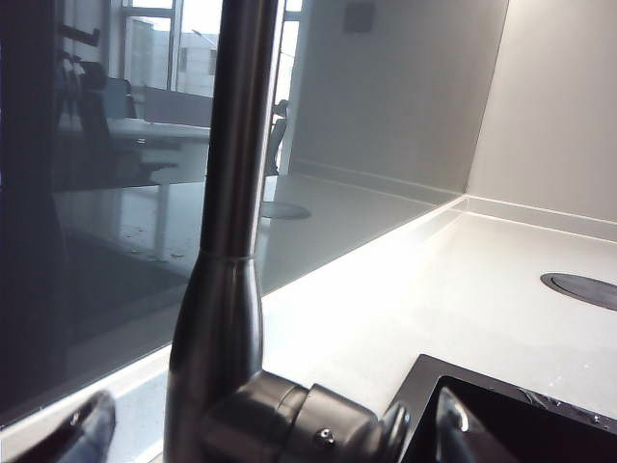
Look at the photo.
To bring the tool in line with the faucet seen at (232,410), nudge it left.
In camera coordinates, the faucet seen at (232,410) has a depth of 18.2 cm.
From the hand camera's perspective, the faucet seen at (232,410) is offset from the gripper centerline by 7.3 cm down.
